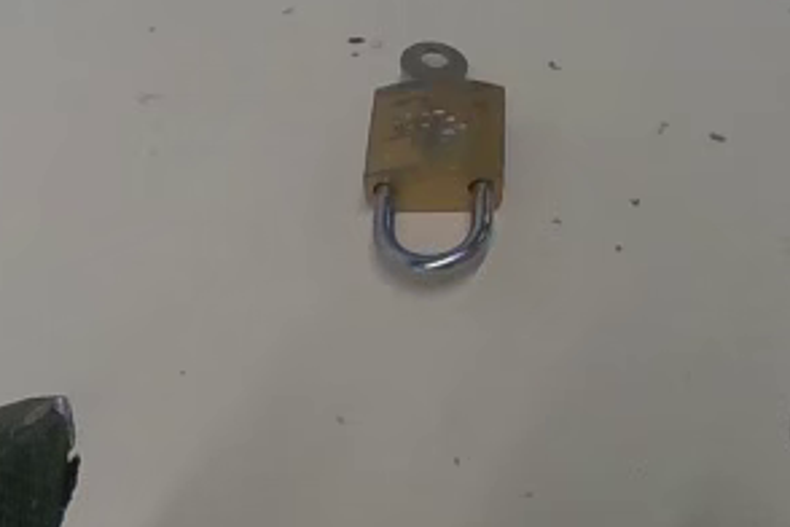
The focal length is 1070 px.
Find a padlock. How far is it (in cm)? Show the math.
Location: (439, 125)
Edges: (366, 153), (502, 167)
Size in the image = √((502 - 366)² + (167 - 153)²) = 137 px
True size ≈ 2.3 cm
Distance = focal length · true size / size in the image = 1070 · 2.3 / 137 = 18.0 cm
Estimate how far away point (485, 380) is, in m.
0.156
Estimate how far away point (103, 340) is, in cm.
17.2
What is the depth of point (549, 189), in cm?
17.7
